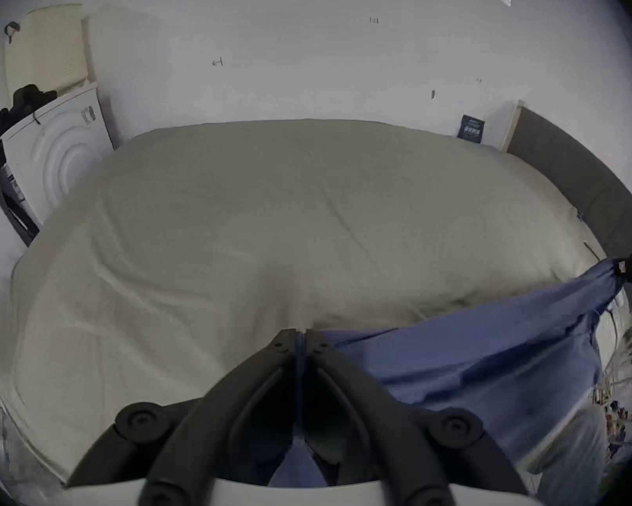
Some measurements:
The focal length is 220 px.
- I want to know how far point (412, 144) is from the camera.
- Point (412, 144) sits about 0.680 m away.
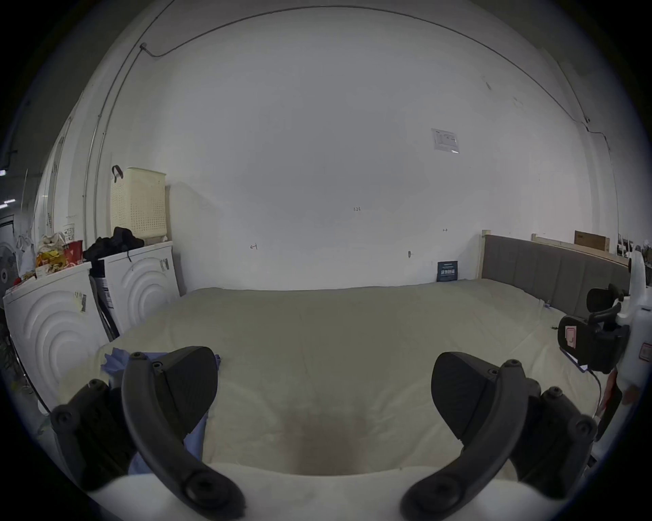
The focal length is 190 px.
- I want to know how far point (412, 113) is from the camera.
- Point (412, 113) sits about 0.962 m away.
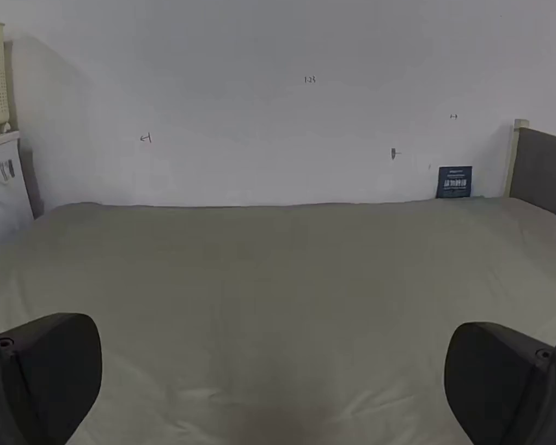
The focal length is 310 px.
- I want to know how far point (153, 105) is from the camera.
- Point (153, 105) sits about 1.055 m away.
